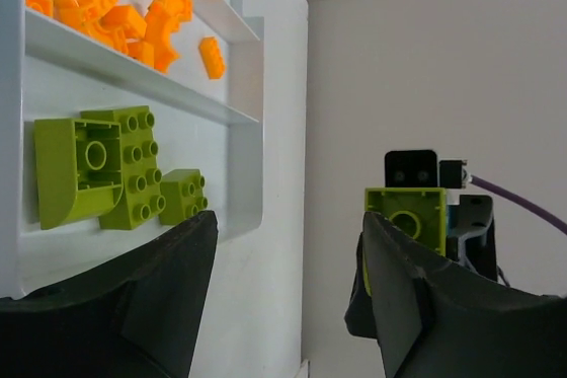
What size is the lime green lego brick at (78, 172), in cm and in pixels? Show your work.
True size ≈ 4.4 cm
Edge pixels: (76, 119), (81, 219)
Apparent size = √((81 − 76)² + (219 − 119)²) = 100 px
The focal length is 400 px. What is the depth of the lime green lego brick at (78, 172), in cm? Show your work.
Distance = focal length × true size / apparent size = 400 × 4.4 / 100 = 17.6 cm
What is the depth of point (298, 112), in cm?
69.7
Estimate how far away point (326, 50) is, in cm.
80.2
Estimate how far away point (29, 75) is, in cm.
16.9
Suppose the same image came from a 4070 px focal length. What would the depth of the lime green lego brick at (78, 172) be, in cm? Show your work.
Distance = focal length × true size / apparent size = 4070 × 4.4 / 100 = 179.1 cm
